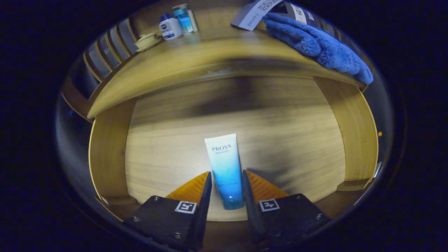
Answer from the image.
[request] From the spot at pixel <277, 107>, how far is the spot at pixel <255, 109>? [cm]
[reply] approx 4.3cm
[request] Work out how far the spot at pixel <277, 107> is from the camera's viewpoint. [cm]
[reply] 19.3cm or so.
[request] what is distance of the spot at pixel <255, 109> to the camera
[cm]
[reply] The spot at pixel <255, 109> sits about 19.5cm away.
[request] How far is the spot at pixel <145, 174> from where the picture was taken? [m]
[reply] About 0.172m.
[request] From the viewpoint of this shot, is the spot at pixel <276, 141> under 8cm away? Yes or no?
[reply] No.
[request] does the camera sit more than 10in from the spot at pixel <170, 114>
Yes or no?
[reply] No.
